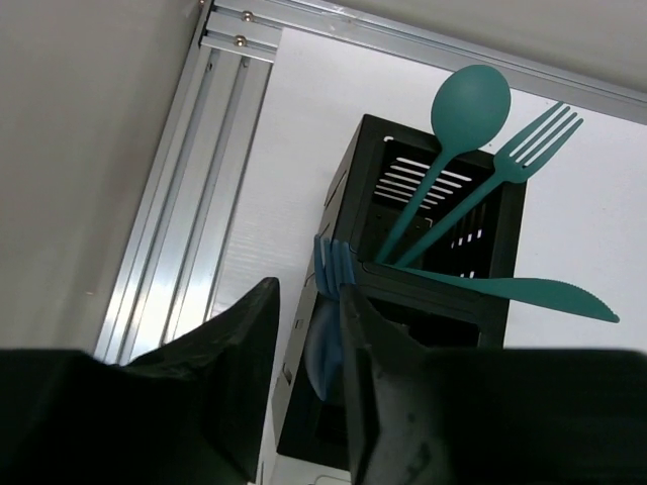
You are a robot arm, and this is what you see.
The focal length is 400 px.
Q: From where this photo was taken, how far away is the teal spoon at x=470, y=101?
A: Approximately 20.4 cm.
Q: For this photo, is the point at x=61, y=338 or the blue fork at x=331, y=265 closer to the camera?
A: The blue fork at x=331, y=265.
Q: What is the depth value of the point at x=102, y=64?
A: Approximately 26.3 cm.
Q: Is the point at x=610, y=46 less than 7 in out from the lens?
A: No.
